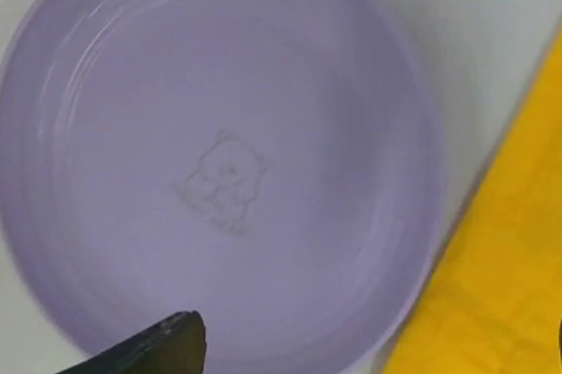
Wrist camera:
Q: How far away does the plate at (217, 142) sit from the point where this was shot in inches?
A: About 10.8 inches.
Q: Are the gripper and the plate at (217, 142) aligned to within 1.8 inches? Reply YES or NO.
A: NO.
